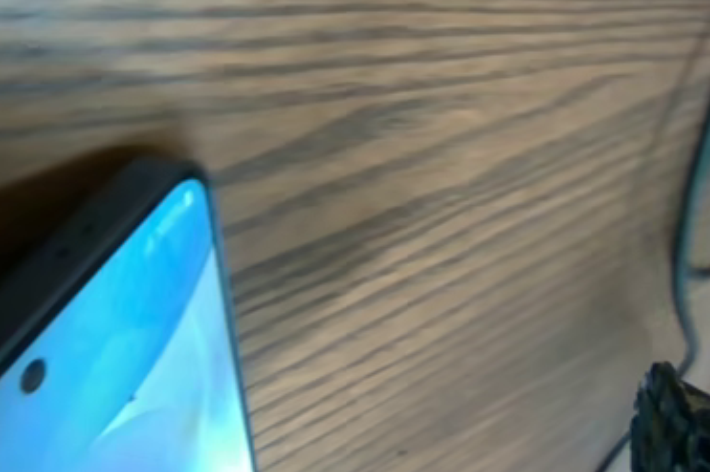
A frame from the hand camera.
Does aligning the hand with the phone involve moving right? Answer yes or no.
no
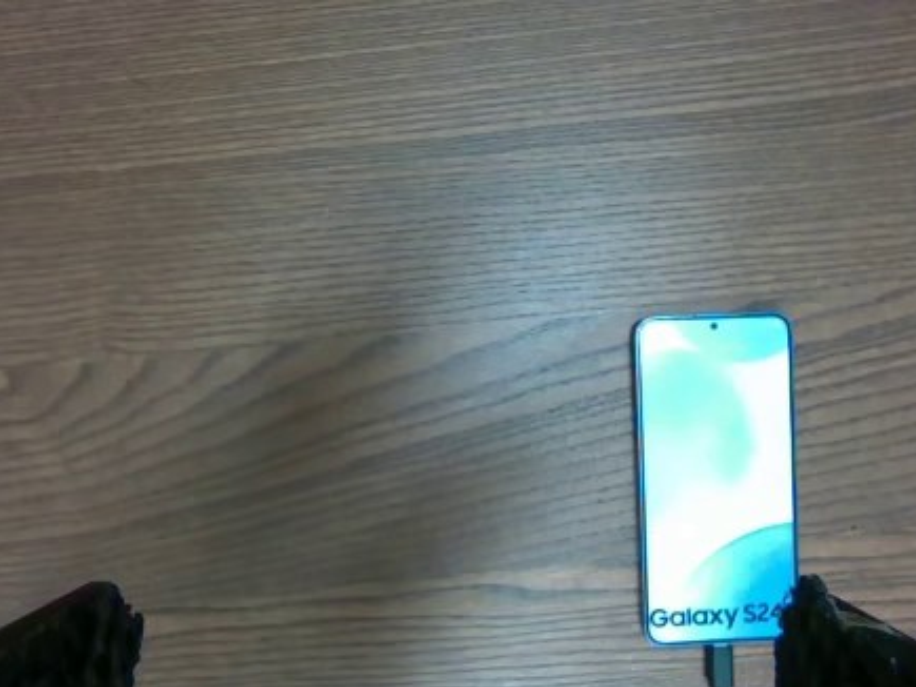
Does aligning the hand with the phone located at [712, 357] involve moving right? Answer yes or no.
yes
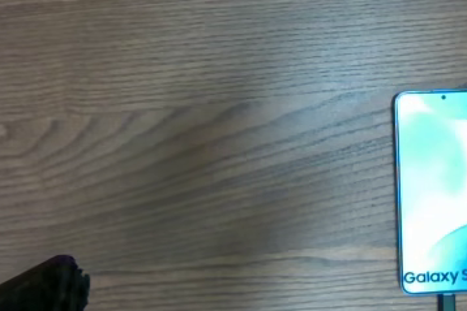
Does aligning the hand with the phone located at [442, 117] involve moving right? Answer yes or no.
yes
